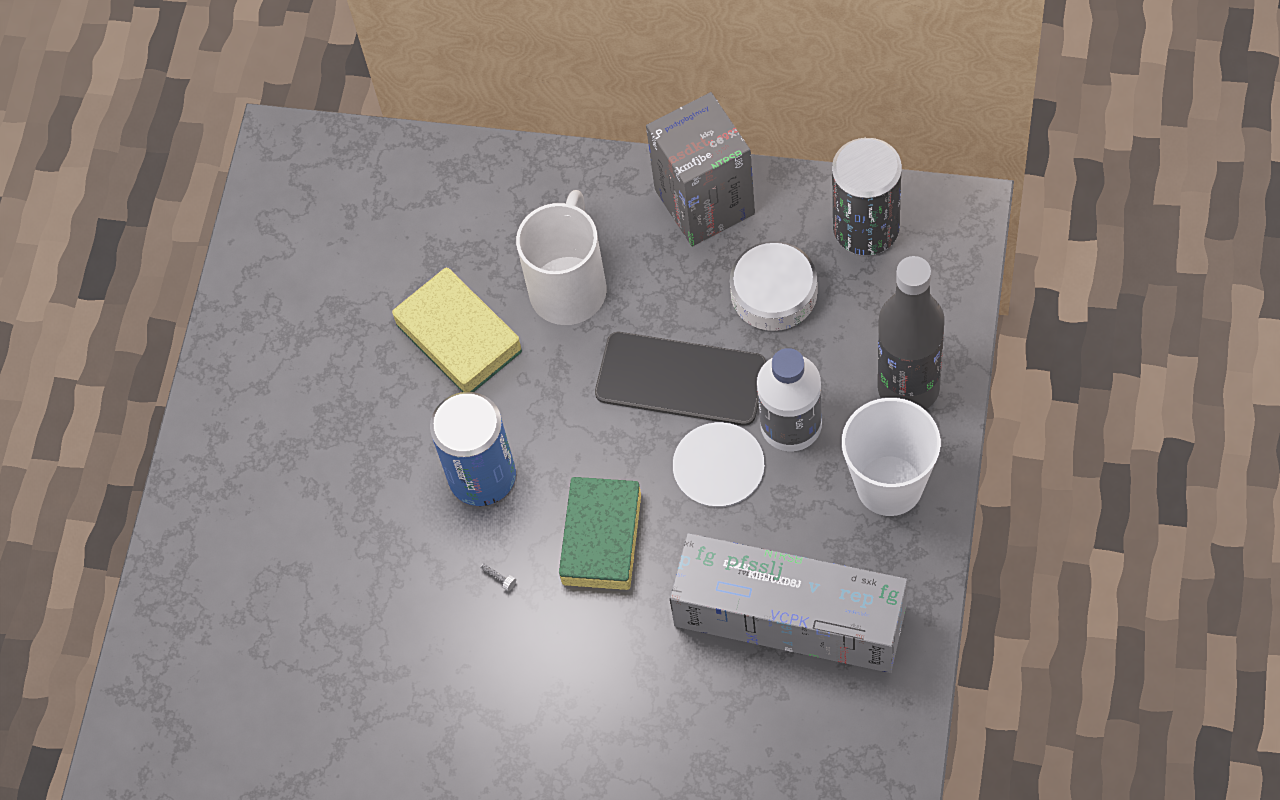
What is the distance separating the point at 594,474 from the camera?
2450 millimetres

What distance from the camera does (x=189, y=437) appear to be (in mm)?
2500

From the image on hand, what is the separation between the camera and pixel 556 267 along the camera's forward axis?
2.55m

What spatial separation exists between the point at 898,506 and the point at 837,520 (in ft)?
0.21

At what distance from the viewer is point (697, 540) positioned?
2.33 m

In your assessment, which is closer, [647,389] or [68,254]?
[647,389]

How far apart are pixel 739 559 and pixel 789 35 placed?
855mm

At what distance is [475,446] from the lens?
2337 mm

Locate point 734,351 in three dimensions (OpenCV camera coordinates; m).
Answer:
(0.092, -0.047, 2.486)

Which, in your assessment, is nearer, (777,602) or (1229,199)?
(777,602)

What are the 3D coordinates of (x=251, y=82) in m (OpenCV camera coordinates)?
(-0.569, -0.465, 3.746)

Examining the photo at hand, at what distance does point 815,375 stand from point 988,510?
105.2cm

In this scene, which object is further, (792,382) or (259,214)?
(259,214)

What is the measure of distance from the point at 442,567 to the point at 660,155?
0.45 m

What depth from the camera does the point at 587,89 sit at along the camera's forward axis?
3137 millimetres

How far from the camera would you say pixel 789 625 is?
2.29 metres

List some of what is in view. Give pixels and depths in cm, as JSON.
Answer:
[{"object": "mug", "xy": [562, 261], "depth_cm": 254.9}, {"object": "box", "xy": [701, 168], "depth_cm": 244.3}]

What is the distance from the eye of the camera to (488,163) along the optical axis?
2.61 metres
